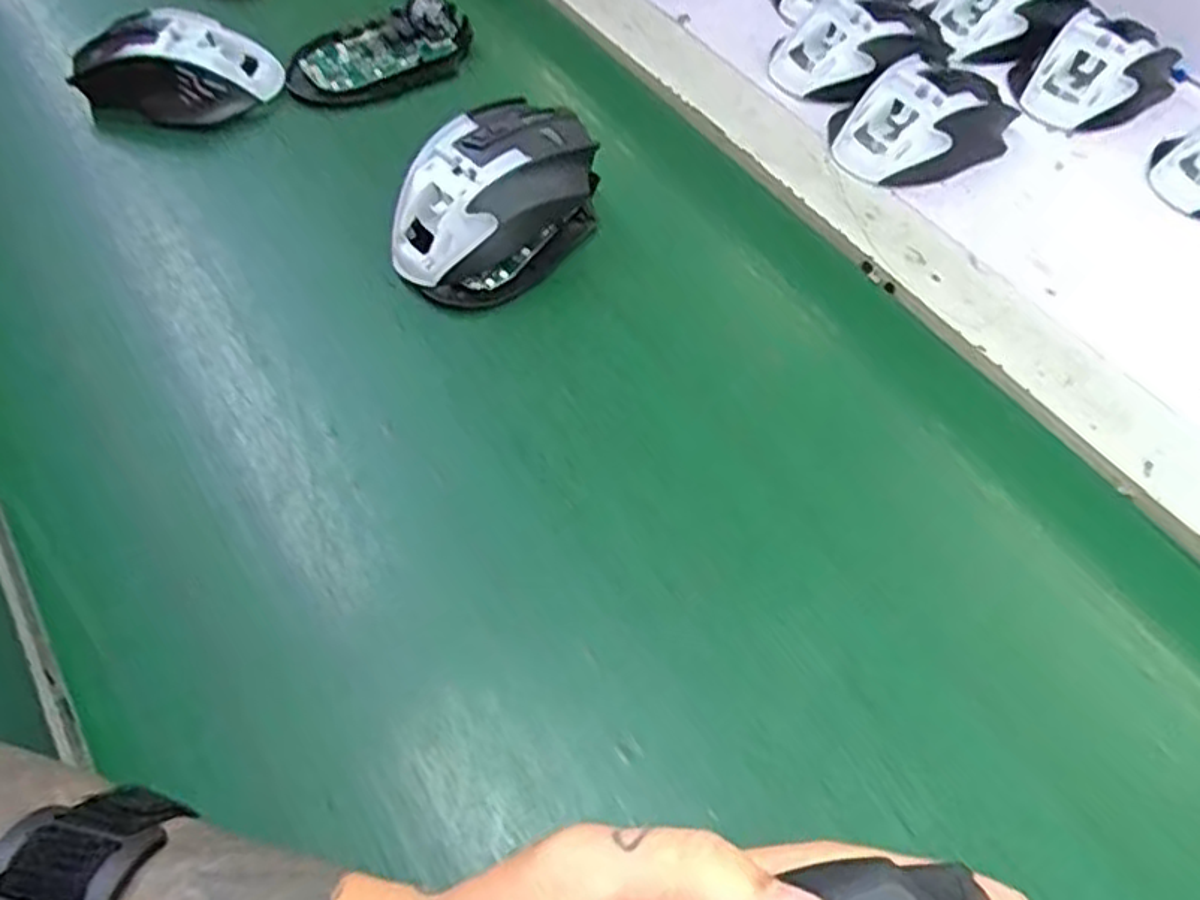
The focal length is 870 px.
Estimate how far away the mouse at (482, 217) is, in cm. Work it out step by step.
Endpoints: (492, 102), (492, 308)
Physical span ≈ 10.2 cm
Span in pixels = 308 − 102 = 206 px
Depth = focal length × physical span ÷ span in pixels = 870 × 10.2 ÷ 206 = 43.1 cm
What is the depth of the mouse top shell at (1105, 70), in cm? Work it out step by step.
Endpoints: (1044, 125), (1147, 28)
Physical span ≈ 8.7 cm
Span in pixels = √((1147 − 1044)² + (125 − 28)²) = 141 px
Depth = focal length × physical span ÷ span in pixels = 870 × 8.7 ÷ 141 = 53.7 cm
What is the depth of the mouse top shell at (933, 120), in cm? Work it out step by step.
Endpoints: (831, 118), (1015, 118)
Physical span ≈ 10.5 cm
Span in pixels = 1015 − 831 = 184 px
Depth = focal length × physical span ÷ span in pixels = 870 × 10.5 ÷ 184 = 49.6 cm
